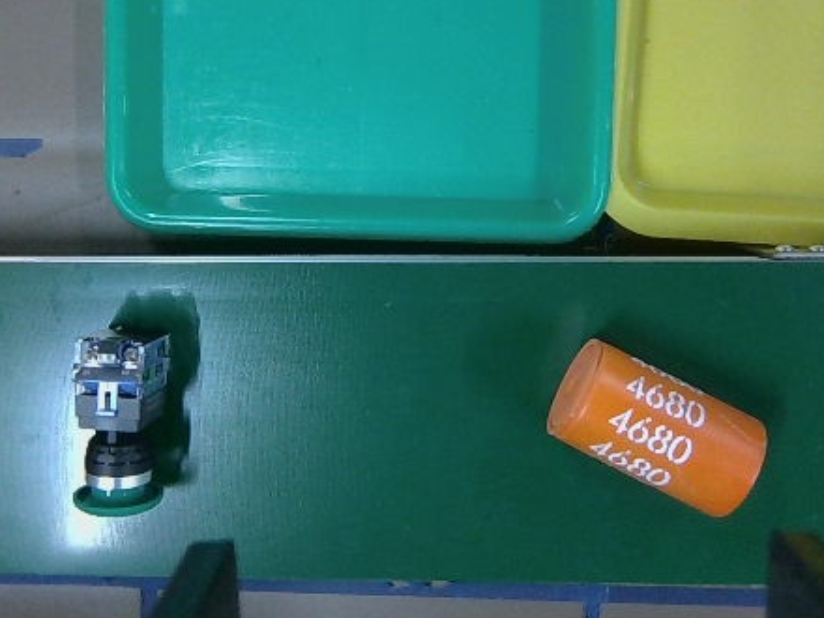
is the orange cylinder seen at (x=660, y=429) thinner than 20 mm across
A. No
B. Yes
A. No
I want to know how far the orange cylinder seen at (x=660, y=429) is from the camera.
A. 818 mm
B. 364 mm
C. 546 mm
B. 364 mm
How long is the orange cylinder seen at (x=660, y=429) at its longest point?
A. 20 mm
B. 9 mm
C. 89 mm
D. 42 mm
C. 89 mm
